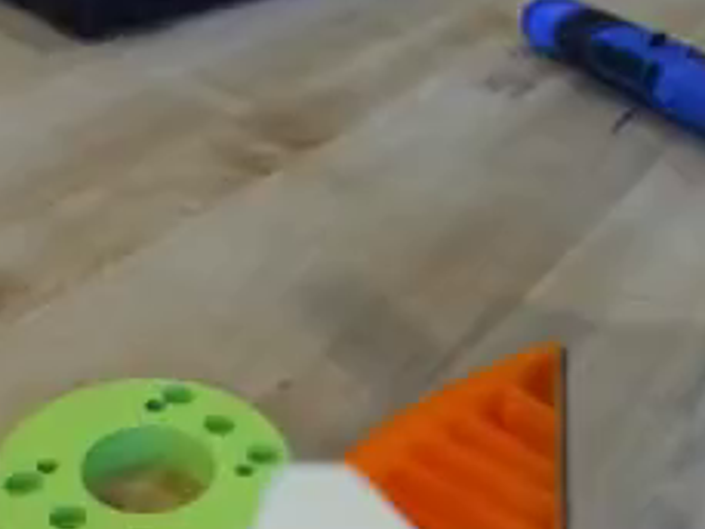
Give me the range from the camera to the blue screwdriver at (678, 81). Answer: Looks like 64.3 centimetres.
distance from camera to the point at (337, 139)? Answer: The point at (337, 139) sits about 58.8 centimetres away.
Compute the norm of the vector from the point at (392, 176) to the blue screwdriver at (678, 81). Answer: I get 19.8 centimetres.
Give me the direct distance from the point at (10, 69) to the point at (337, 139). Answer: Roughly 16.2 centimetres.
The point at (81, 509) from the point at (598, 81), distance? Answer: approx 46.6 centimetres
